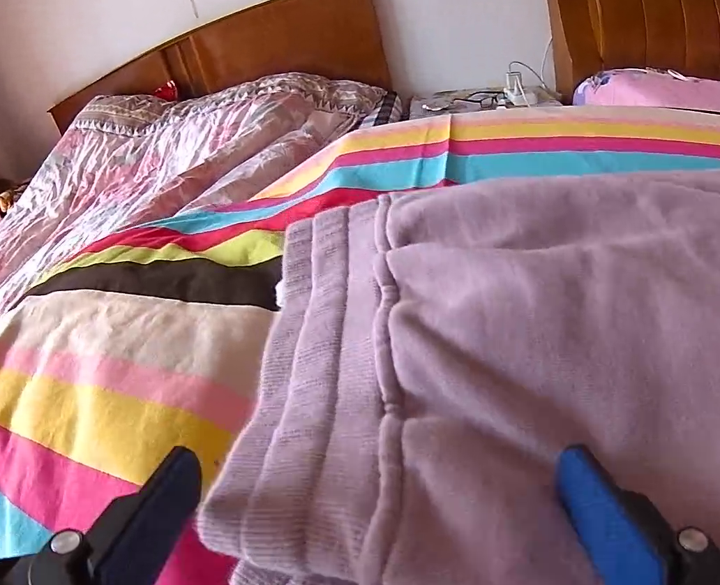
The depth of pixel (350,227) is 20.7 centimeters.
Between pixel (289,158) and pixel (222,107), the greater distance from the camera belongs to pixel (222,107).
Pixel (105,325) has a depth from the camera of 26.2 centimeters.
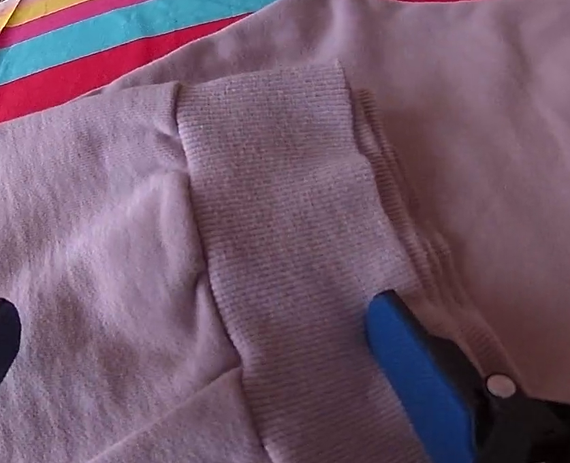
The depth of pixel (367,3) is 21.5 centimeters.
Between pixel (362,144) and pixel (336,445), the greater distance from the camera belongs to pixel (362,144).
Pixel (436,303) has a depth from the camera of 12.0 centimeters.
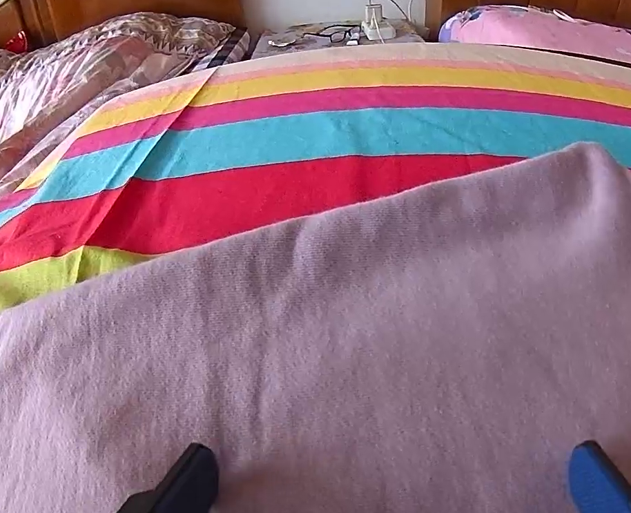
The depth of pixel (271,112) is 25.6 centimeters.
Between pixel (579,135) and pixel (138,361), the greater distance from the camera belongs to pixel (579,135).
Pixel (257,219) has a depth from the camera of 18.5 centimeters.
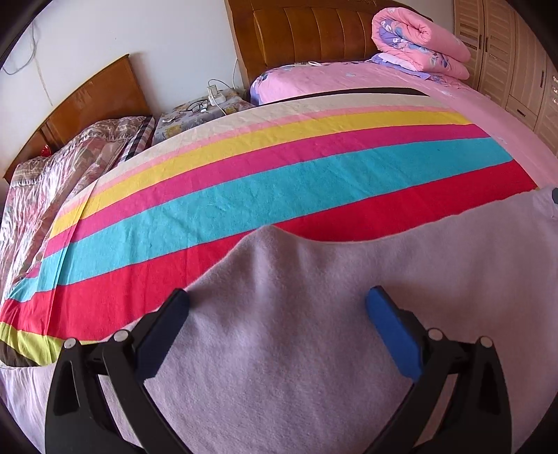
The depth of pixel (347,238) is 13.9 centimeters.
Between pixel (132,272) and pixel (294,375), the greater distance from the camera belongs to pixel (132,272).
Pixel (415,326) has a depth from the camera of 6.9 centimeters.
